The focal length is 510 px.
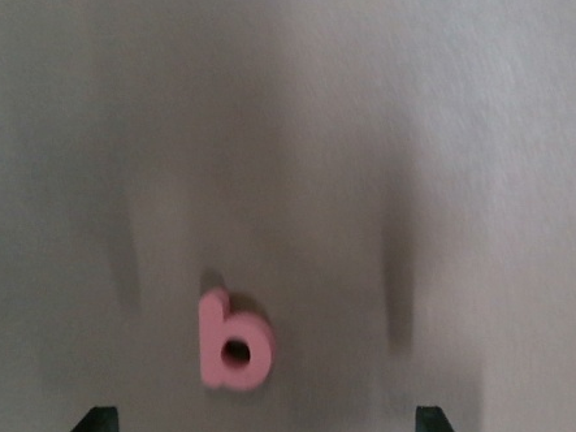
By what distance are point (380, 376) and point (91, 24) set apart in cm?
15.2

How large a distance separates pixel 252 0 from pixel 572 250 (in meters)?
0.127

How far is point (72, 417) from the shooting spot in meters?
0.193

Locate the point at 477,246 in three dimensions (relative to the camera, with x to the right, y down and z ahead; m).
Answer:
(0.061, 0.010, 0.159)

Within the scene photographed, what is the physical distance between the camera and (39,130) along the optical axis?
177 millimetres

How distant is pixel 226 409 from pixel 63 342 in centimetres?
6.6

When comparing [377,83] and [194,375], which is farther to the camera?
[194,375]

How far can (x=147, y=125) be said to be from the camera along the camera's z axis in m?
0.170

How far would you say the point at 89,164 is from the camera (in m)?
0.176

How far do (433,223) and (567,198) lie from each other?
4.1 centimetres

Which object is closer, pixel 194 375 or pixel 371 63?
pixel 371 63

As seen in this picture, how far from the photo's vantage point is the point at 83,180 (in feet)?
0.581

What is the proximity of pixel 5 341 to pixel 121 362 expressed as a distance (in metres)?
0.047

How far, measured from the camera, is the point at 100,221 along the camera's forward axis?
0.178 meters

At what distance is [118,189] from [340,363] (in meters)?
0.097

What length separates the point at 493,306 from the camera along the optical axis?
16.1 cm

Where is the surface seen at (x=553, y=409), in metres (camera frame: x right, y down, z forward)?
(0.088, 0.064, 0.162)

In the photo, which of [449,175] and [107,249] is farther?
[107,249]

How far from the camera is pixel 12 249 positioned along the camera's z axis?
18.6 centimetres

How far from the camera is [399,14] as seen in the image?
0.153m

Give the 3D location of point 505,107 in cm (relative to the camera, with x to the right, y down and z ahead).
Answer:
(6.6, -3.3, 15.1)
